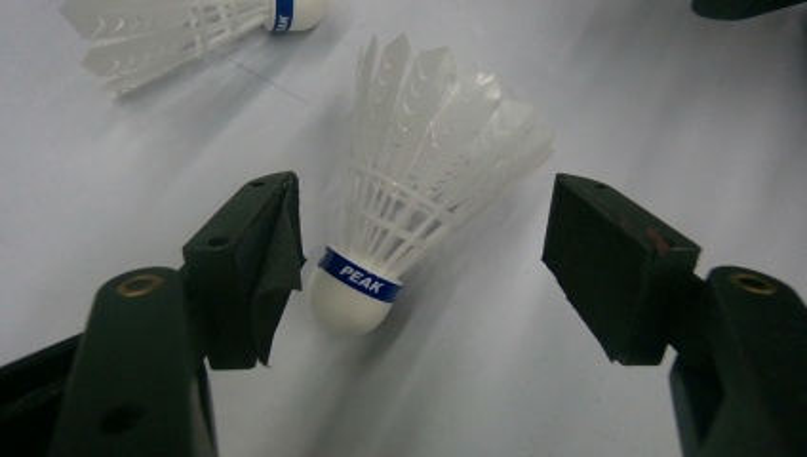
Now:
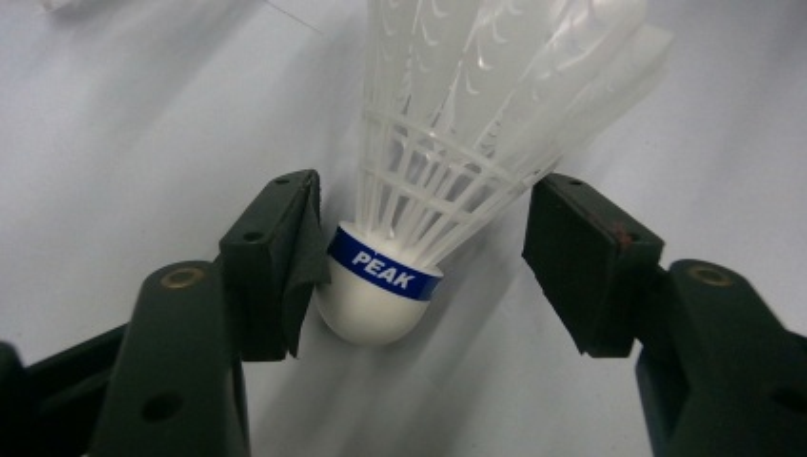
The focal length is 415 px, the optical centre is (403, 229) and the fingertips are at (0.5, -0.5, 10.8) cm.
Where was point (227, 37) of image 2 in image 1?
[237, 109]
